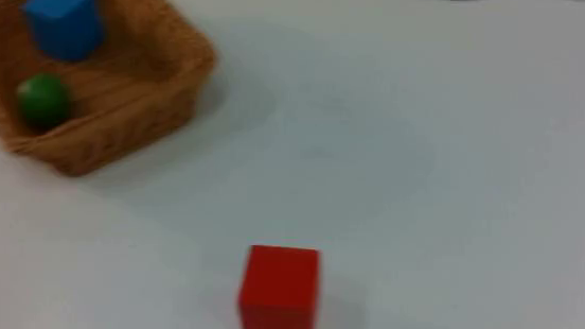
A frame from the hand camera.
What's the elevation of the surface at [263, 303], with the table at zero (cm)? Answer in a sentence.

It's 5.0 cm up.

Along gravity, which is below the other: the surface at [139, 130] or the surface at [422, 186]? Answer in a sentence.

The surface at [422, 186] is lower.

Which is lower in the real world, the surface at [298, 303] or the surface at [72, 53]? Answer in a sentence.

The surface at [72, 53] is lower.

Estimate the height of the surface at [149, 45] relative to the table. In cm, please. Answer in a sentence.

It's 2.5 cm up.

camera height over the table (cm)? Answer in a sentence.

It's 39.0 cm up.

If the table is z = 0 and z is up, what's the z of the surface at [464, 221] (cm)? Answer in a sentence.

Its height is 0.0 cm.

